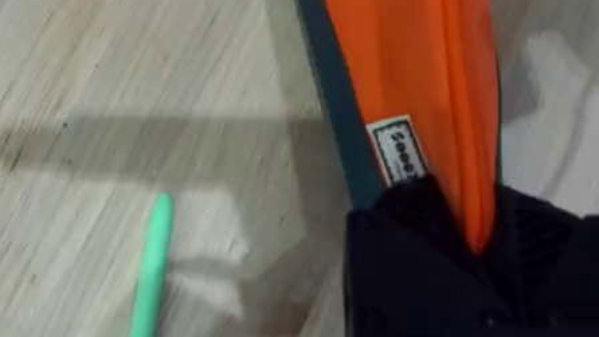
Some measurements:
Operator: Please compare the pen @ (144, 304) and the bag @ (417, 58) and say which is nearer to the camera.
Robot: bag
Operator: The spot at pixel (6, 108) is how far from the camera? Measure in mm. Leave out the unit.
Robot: 220
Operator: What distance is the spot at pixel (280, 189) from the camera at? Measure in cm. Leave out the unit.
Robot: 23.8
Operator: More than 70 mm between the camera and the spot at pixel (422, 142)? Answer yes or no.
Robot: Yes
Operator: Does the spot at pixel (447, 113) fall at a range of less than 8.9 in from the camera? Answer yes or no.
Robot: Yes
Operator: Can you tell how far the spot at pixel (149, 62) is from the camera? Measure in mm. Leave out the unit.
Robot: 231
